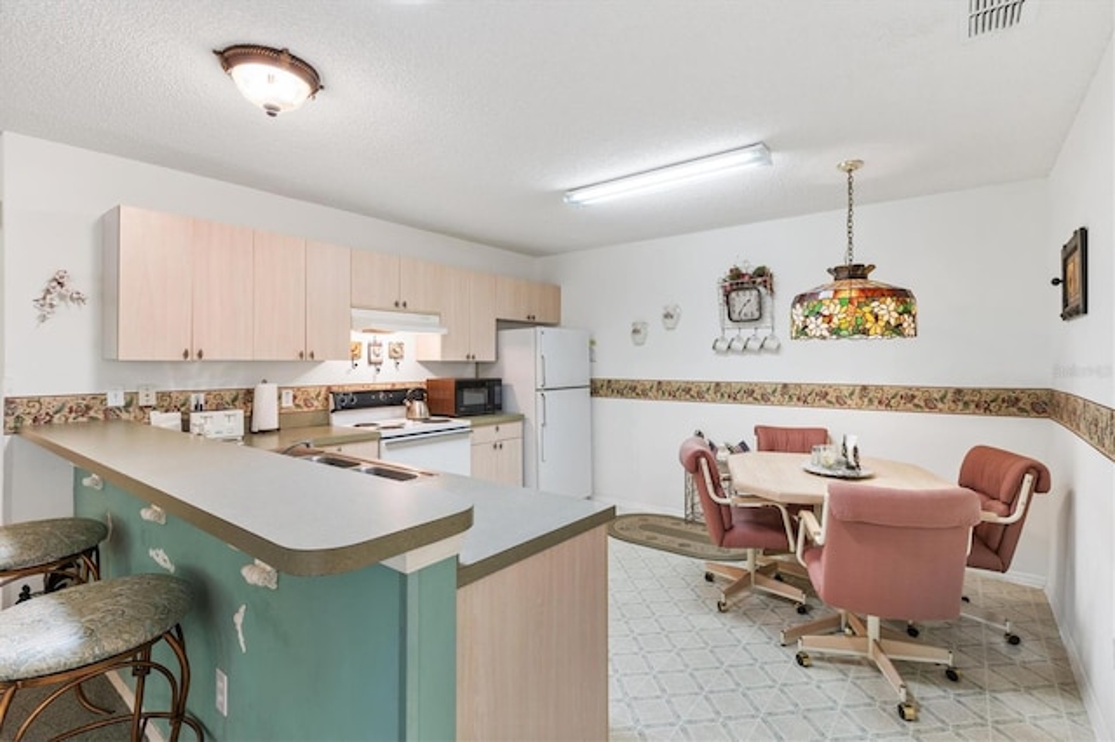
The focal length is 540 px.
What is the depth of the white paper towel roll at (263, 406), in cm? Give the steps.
Edge pixels: (264, 381), (264, 431)
Real span ≈ 33.2 cm
Apparent span = 431 − 381 = 50 px
Depth = focal length × real span ÷ apparent span = 540 × 33.2 ÷ 50 = 358.6 cm
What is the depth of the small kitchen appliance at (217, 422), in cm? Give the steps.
Edge pixels: (188, 424), (245, 424)
Real span ≈ 33.6 cm
Apparent span = 245 − 188 = 57 px
Depth = focal length × real span ÷ apparent span = 540 × 33.6 ÷ 57 = 318.3 cm
